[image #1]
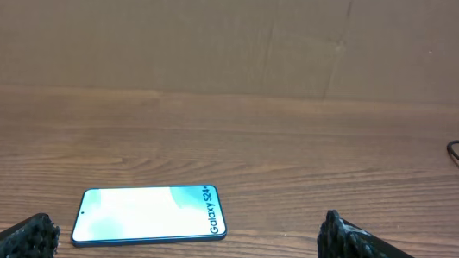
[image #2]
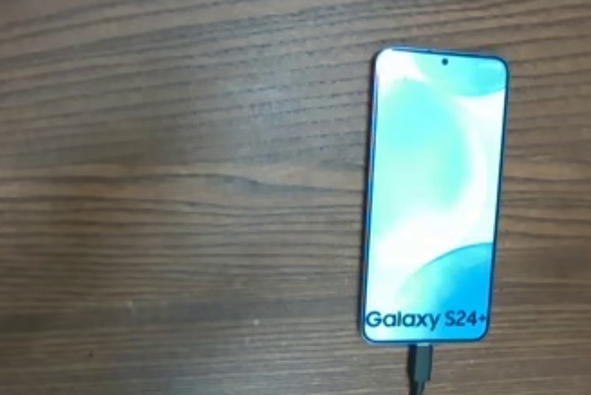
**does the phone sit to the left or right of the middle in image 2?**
right

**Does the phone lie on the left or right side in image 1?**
left

